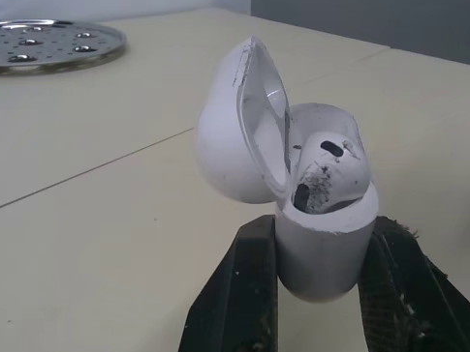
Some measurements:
Keeping the lid at (243, 160) visible while masking the earbud at (331, 179), from which side of the image should a card slide in: right or left?
right
Within the frame, could more equal-width items be lined up side by side to the right of the earbud at (331, 179) than to its left?
no
